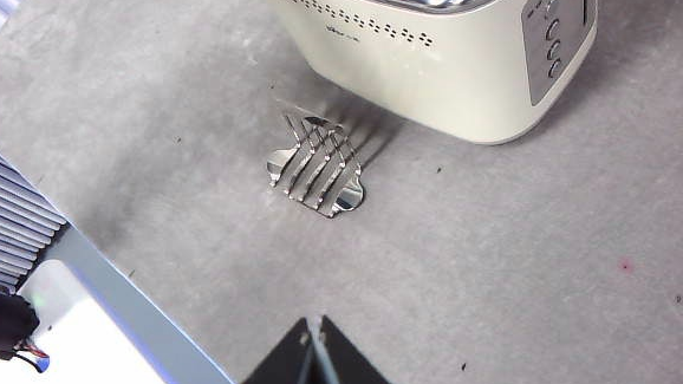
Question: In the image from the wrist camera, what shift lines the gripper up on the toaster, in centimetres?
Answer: Right 8.8 centimetres, up 6.1 centimetres.

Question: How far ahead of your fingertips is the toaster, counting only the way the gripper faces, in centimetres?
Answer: 23.1 centimetres.

